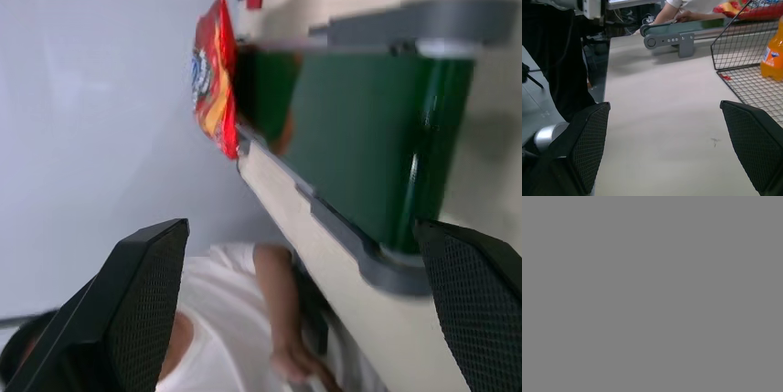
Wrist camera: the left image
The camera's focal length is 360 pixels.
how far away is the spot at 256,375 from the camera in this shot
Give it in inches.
23.5 in
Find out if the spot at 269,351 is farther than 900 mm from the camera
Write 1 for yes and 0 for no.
0
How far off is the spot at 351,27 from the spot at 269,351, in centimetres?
59.8 cm
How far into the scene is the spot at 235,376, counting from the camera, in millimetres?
583 mm
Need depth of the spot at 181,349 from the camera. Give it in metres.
0.607 m
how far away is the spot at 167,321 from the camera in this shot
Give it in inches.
3.4 in
